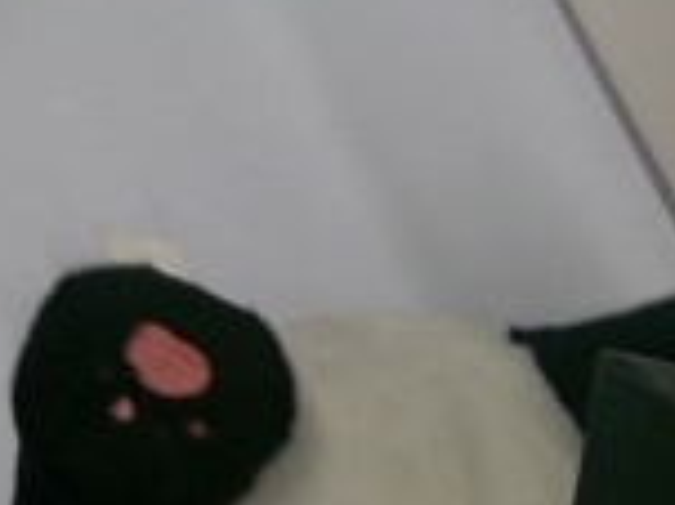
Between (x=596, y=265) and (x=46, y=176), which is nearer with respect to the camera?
(x=46, y=176)

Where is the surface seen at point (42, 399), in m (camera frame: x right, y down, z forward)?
(-0.046, 0.023, 0.145)

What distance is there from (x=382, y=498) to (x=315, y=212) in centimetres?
15.0

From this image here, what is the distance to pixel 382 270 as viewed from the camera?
303 millimetres

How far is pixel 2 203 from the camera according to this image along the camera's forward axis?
28.5 centimetres

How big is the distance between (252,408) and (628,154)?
21.6 cm

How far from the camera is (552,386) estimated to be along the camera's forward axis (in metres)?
0.192

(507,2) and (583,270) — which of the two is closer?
(583,270)

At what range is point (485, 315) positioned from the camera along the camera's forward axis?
0.304 metres

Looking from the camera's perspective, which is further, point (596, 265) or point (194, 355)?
point (596, 265)

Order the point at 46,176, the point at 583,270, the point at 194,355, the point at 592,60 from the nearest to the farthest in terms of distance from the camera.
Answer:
the point at 194,355, the point at 46,176, the point at 583,270, the point at 592,60

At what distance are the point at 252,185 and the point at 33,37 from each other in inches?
3.42

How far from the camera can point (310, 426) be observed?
17.1cm

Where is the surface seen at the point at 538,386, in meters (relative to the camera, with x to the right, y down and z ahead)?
(0.036, 0.025, 0.191)

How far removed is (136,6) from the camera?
1.051 ft

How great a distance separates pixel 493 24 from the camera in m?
0.344

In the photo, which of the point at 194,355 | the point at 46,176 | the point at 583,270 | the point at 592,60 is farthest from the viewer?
the point at 592,60

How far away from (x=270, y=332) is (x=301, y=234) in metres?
0.143

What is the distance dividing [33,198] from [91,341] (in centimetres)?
15.3

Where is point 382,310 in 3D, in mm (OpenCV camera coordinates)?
(12, 18, 298)

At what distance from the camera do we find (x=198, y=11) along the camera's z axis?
32.5 cm

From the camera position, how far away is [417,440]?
17.4cm

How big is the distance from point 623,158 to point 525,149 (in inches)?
1.23
